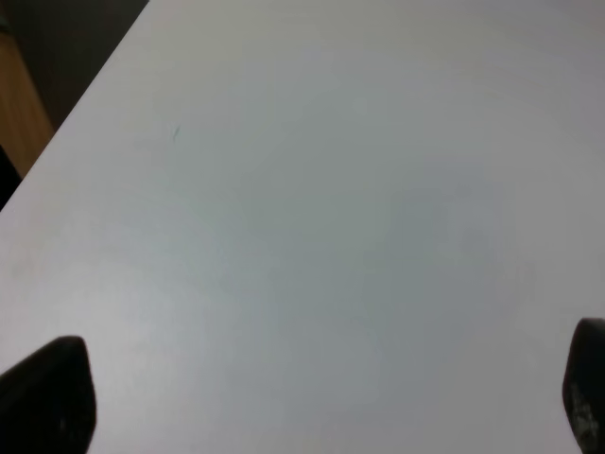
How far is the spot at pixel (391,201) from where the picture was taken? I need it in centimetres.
40.5 cm.

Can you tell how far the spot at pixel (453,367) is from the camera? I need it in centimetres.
34.8 cm.

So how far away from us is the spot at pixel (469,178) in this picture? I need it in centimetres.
42.1 cm.

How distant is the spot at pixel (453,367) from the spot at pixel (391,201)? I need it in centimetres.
12.1 cm.

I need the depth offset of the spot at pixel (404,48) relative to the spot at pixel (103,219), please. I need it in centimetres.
11.5 cm.

